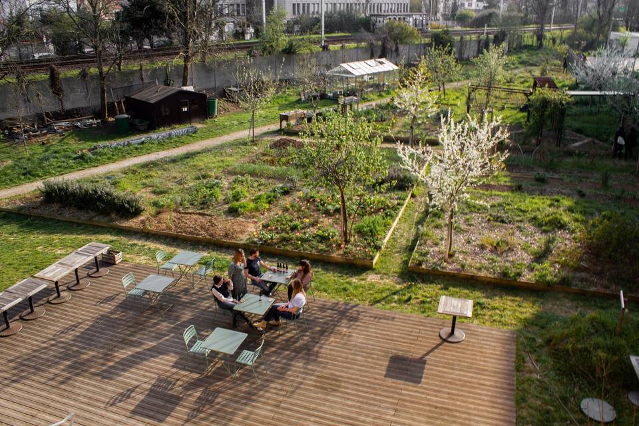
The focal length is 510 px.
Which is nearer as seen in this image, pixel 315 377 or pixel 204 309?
pixel 315 377

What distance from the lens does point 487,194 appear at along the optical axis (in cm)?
1836

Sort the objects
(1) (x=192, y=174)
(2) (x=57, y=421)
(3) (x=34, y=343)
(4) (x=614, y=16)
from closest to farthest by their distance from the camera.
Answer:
(2) (x=57, y=421), (3) (x=34, y=343), (1) (x=192, y=174), (4) (x=614, y=16)

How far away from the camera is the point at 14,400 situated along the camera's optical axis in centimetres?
925

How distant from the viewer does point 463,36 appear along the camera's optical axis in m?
60.3

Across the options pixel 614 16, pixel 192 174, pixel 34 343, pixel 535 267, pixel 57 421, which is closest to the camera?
pixel 57 421

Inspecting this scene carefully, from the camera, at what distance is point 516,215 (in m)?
16.4

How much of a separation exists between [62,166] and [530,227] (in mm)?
19319

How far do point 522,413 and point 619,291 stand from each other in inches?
210

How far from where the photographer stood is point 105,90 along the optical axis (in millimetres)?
29969

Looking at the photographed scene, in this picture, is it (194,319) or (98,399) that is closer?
(98,399)

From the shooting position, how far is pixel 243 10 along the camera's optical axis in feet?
232

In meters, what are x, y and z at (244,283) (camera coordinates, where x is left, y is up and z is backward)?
(1.71, -1.61, -11.58)

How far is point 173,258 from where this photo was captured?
1322 centimetres

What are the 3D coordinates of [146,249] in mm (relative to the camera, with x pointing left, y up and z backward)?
(5165, -1105, -15117)

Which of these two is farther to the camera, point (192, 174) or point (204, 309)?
point (192, 174)

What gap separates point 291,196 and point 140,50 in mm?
26566

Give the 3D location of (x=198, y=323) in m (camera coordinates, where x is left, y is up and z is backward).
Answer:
(2.71, -2.47, -11.34)

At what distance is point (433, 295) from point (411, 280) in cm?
88

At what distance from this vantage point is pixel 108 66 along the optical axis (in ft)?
112

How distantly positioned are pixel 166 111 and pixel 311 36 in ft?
80.2

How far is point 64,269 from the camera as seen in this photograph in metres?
12.4

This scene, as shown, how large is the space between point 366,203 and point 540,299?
268 inches
